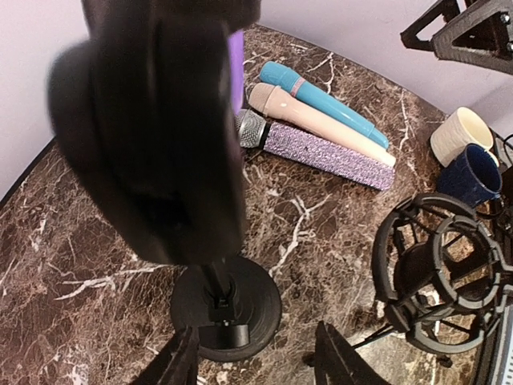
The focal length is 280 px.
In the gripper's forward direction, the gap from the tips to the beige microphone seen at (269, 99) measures 33cm.
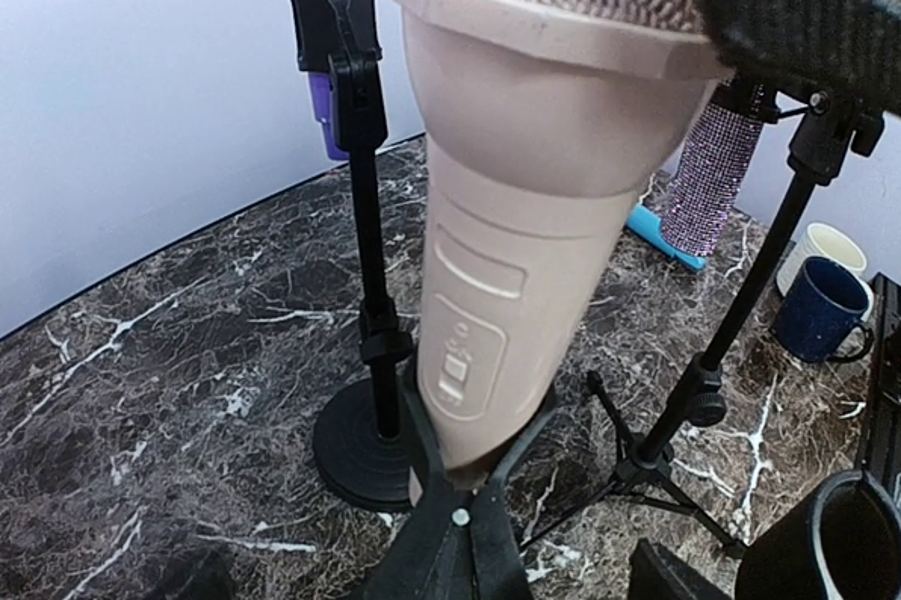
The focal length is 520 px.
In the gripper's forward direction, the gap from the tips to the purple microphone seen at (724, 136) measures 18cm.
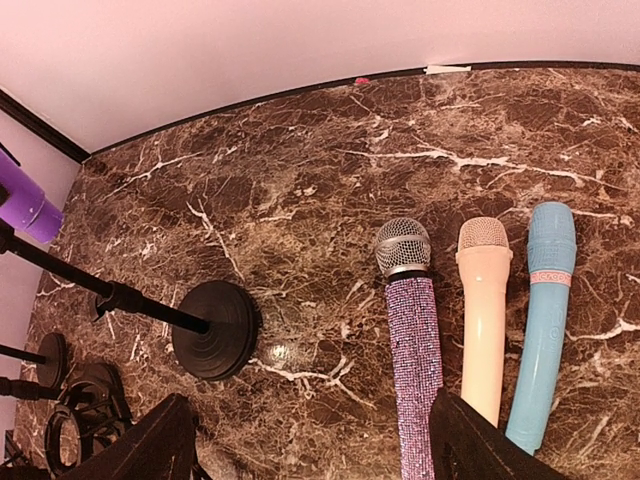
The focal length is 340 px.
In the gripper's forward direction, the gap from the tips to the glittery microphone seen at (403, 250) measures 18cm.
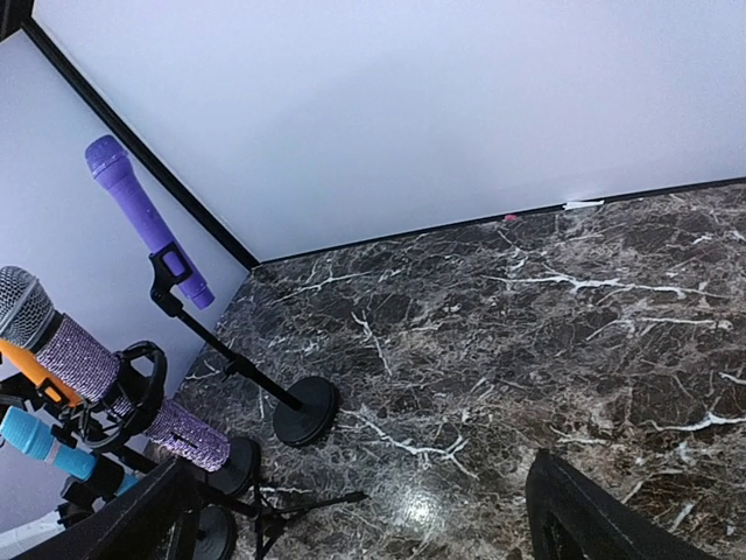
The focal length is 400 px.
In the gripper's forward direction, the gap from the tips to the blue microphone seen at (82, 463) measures 15cm.
